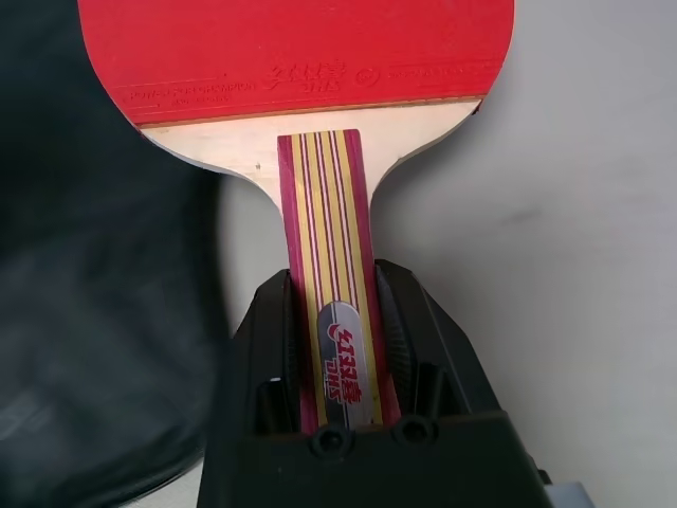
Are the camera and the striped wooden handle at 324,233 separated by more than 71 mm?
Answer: yes
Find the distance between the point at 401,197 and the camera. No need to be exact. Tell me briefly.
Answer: 186 mm.
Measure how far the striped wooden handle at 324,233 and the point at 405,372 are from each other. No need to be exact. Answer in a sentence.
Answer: I get 50 mm.
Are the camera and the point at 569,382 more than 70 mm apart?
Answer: yes
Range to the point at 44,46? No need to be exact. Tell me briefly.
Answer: 208 mm, roughly.
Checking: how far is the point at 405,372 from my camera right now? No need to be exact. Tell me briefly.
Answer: Roughly 93 mm.
